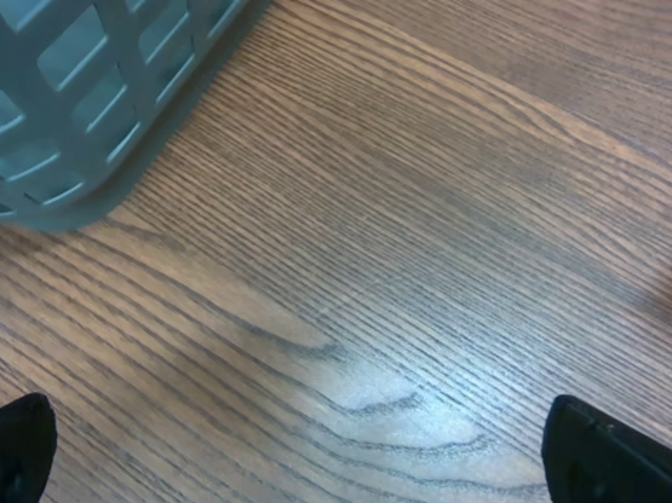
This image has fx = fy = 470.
**Question:** Is the fingertip distance to the basket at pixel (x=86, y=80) shorter than 20cm?
**Answer:** Yes.

